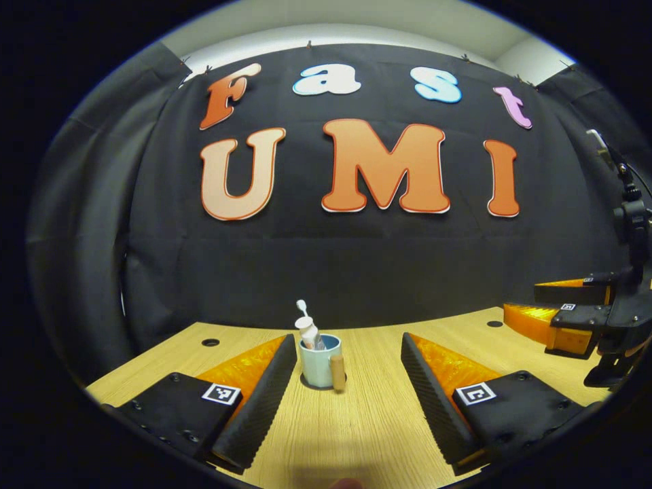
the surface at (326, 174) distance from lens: 60.3 centimetres.
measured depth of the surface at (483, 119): 57.2 centimetres.
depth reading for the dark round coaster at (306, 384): 38.1 centimetres.
